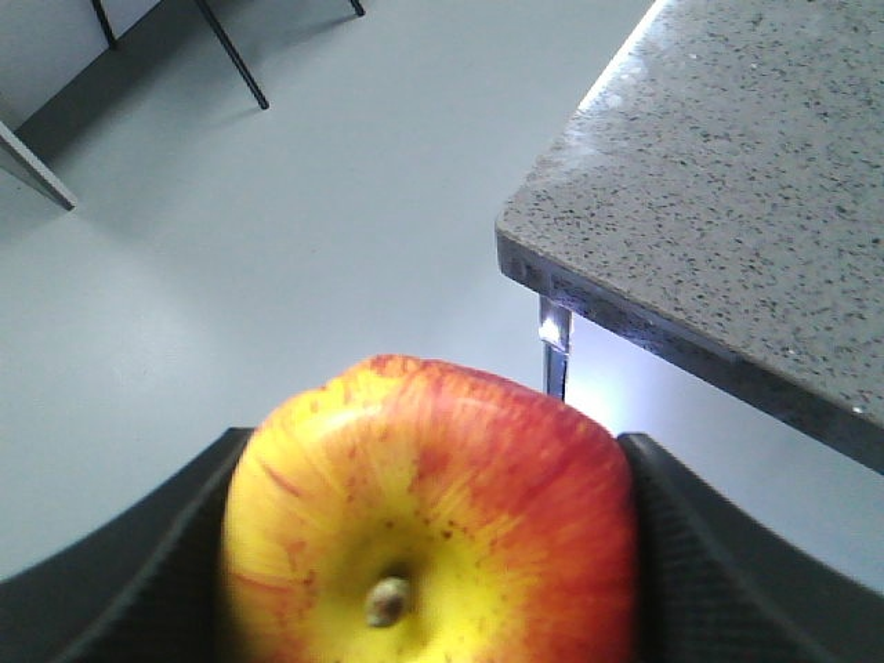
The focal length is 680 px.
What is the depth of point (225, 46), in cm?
148.7
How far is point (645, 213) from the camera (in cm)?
31.0
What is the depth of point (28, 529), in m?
1.198
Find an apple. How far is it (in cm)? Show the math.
Position in the image: (428, 511)
Opposite edges: (227, 508), (633, 508)
Size in pixels = 633 − 227 = 406 px
Physical size ≈ 5.7 cm
Distance from the camera = focal length × physical size / size in pixels = 680 × 5.7 / 406 = 9.5 cm
